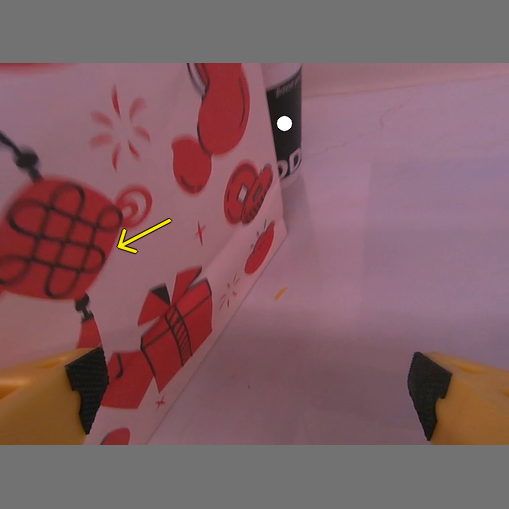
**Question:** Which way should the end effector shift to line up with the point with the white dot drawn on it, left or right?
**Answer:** right

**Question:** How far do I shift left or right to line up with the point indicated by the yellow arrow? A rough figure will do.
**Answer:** left 0.05 m

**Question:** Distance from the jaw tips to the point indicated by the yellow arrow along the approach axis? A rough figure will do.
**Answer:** 0.03 m

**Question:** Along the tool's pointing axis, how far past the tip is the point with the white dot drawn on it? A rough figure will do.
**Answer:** 0.18 m

